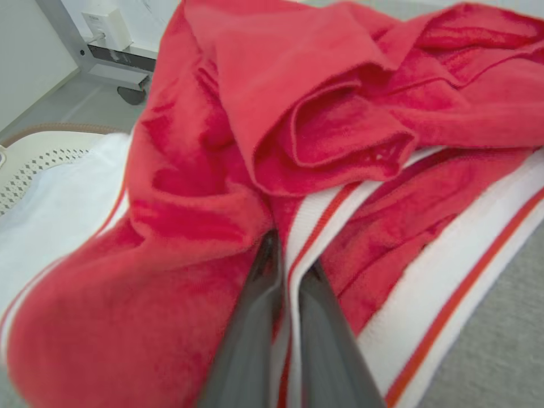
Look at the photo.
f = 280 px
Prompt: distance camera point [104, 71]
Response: 67.2 centimetres

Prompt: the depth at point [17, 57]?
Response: 58.4 centimetres

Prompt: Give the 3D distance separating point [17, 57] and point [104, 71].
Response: 16.5 centimetres

